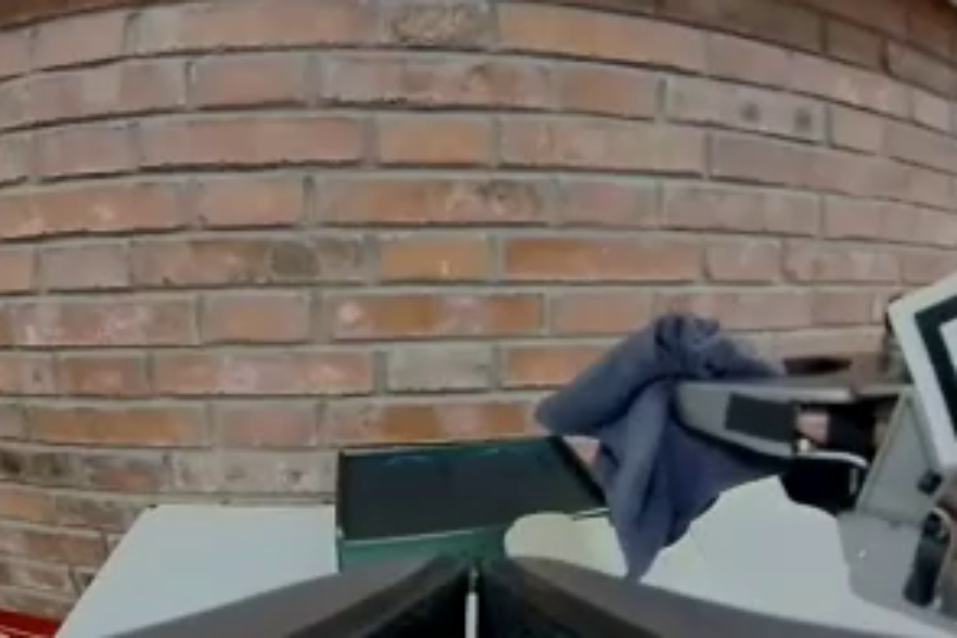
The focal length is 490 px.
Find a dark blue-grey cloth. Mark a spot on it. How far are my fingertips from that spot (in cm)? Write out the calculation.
Where the fingertips would meet: pixel (504, 539), depth ≈ 11.0 cm
Dark blue-grey cloth: pixel (655, 470), depth ≈ 25.5 cm
Ahead = object depth - fingertip depth = 25.5 - 11.0 = 14.5 cm
Right of the fingertips ≈ 9.4 cm
Down from the fingertips ≈ 3.3 cm
Straight-line distance = √(ahead² + right² + down²) = √(14.5² + 9.4² + 3.3²) = 17.6 cm
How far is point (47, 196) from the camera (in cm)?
41.8
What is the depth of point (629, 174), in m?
0.50
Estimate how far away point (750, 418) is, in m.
0.21
